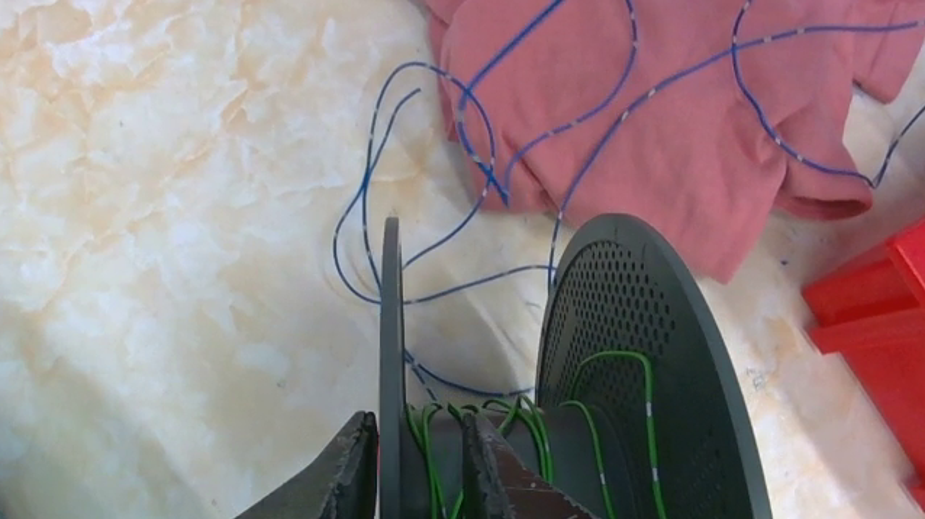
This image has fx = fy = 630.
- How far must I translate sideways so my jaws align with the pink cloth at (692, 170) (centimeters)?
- 11.7 centimeters to the right
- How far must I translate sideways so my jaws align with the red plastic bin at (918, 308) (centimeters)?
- 19.7 centimeters to the right
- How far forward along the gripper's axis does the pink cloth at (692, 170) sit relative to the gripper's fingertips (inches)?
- 5.9 inches
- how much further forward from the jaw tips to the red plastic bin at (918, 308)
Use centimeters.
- 8.9 centimeters
